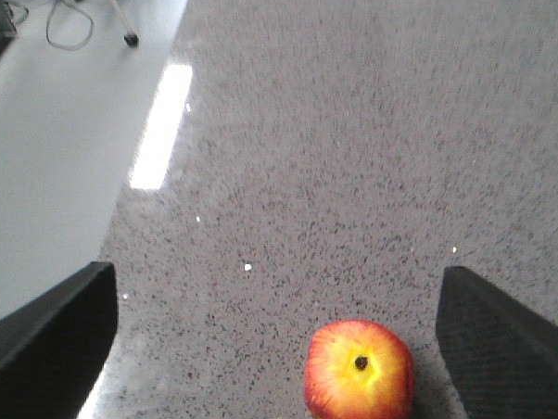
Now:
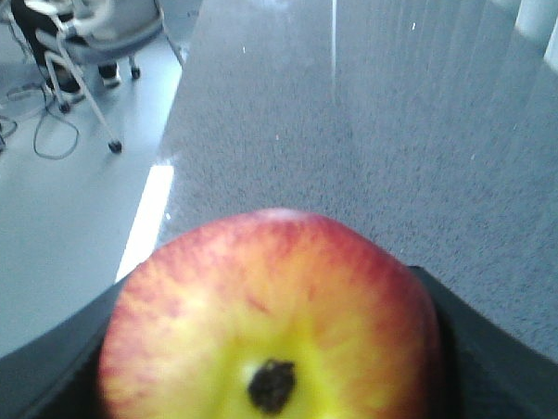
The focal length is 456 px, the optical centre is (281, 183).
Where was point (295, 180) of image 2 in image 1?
[341, 74]
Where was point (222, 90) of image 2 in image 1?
out of view
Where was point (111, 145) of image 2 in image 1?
[127, 37]
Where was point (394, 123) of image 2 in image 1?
[466, 12]
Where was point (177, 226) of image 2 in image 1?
[198, 119]
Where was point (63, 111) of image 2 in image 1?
out of view
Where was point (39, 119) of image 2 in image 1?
[51, 6]
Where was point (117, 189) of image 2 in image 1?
[133, 87]
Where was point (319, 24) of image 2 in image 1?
out of view
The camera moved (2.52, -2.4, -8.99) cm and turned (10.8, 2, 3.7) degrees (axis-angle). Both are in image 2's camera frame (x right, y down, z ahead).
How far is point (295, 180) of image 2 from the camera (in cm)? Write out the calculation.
Match in image 1: (341, 74)
Lens distortion: small
With the camera's turn undone = (341, 74) rotated by (-10.8, -2, -3.7) degrees = (319, 159)
Parallax in x = 319 - 295 = 24 px
Pixels from centre = 319 - 281 = 38 px
Depth = (focal length * move right - pixels from centre * move ahead) / parallax = (456 * 2.52 - 38 * (-8.99)) / 24 = (1149.12 - (-341.62)) / 24 = 1490.74 / 24 = 62.1 cm
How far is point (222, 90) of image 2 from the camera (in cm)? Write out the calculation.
Match in image 1: out of view, so can't triangulate
Depth by eye ≈ 81.6 cm
